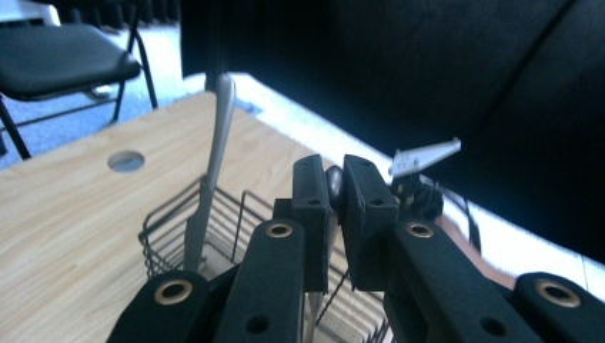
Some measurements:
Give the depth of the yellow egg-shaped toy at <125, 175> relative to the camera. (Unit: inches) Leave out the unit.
Not in frame
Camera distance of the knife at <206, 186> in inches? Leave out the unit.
11.3
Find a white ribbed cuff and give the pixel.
White ribbed cuff not visible
